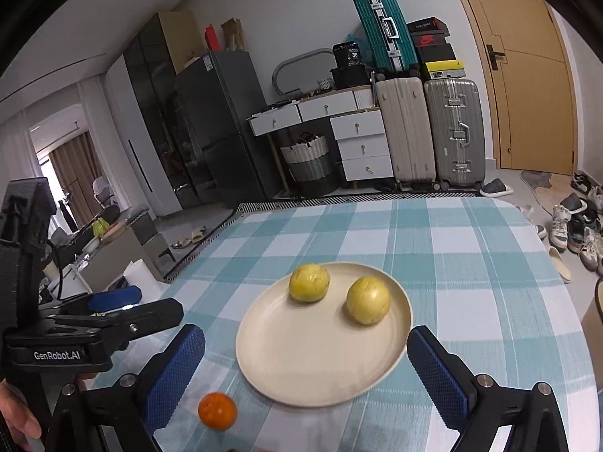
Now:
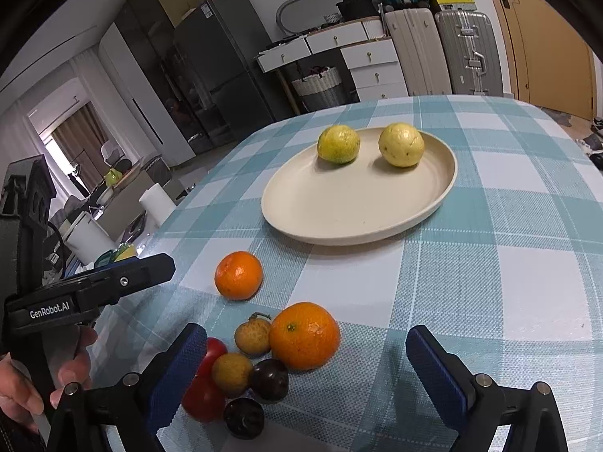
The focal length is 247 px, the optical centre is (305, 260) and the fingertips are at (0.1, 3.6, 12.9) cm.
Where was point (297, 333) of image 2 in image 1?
out of view
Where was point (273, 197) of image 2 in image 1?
[246, 335]
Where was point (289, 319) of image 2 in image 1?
out of view
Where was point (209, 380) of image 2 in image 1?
out of view
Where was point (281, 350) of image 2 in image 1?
out of view
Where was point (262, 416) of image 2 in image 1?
out of view
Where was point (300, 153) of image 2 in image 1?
[272, 286]
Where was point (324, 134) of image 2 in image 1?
[296, 276]
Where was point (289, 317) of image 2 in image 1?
out of view
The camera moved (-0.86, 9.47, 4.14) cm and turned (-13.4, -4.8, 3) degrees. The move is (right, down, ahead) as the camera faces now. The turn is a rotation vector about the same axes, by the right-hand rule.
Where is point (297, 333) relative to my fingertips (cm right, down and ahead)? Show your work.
Match in image 1: out of view, so can't triangulate
Depth ≈ 13.2 cm
Right of the camera = (x − centre x) × depth ÷ focal length = (297 − 305) × 13.2 ÷ 247 = -0.4 cm
Down from the camera = (y − centre y) × depth ÷ focal length = (333 − 260) × 13.2 ÷ 247 = 3.9 cm
From the fingertips = (right, down, depth) − fingertips = (-0.4, 3.9, 13.2) − (0.1, 3.6, 12.9) = (-0.5, 0.3, 0.3) cm
Between the fingers? yes
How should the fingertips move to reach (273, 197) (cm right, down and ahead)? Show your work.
Match in image 1: (246, 335)
Lens distortion: too large to triangulate
Depth ≈ 26.3 cm
Right of the camera ≈ -3.5 cm
Down from the camera ≈ -6.9 cm
From the fingertips = (right, down, depth) − fingertips = (-3.5, -6.9, 26.3) − (0.1, 3.6, 12.9) = (-3.6, -10.5, 13.4) cm
Between the fingers? no
